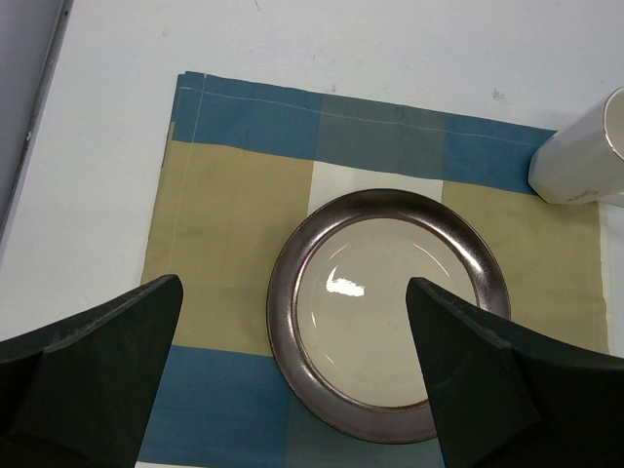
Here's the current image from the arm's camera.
**Question:** I need the distance from the fingertips to the cloth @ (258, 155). Give it in mm. Tell me briefly.
**Answer:** Distance from the fingertips to the cloth: 257 millimeters.

**Question:** Check whether the plate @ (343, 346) lies right of the TCP. True or false?
**Answer:** true

**Question:** Figure out whether the cup lies left or right of the hand. Use a full sentence.
**Answer:** Aligning the TCP with the cup requires a shift to the right.

**Question:** What's the forward offset of the cup from the fingertips along the tool axis in mm? Use a full sentence.
**Answer:** Depth-wise, along the approach, the cup lies in front of the fingers by 183 millimeters.

**Question:** What advance is still needed to bring the fingertips level with the plate in mm? Use a full sentence.
**Answer:** The plate lies ahead of the gripper tips, along the gripper axis, by 62 millimeters.

